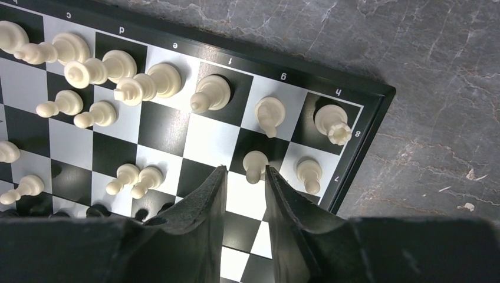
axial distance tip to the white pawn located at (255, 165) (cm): 0.6
